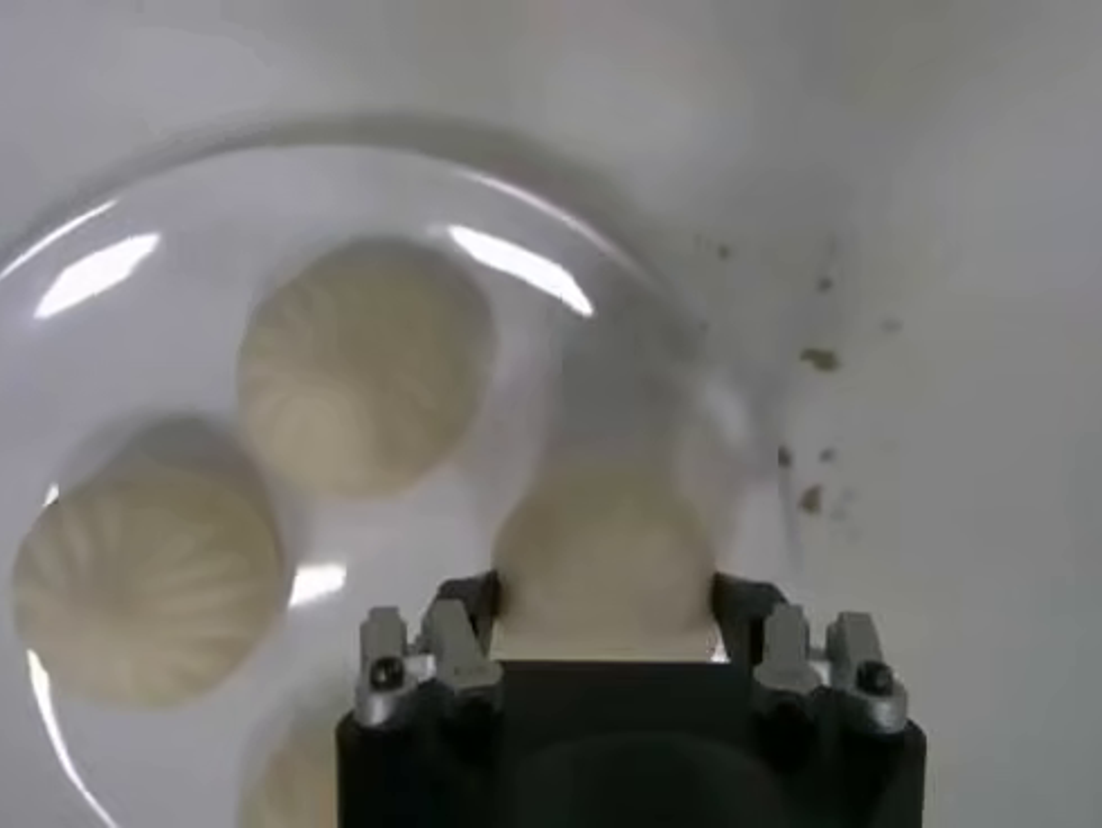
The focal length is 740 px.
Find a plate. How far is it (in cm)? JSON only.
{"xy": [75, 365], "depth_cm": 27.4}
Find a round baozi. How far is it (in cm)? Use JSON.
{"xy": [149, 579], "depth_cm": 25.6}
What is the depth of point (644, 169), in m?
0.310
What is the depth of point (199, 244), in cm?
27.4
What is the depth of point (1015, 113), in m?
0.330
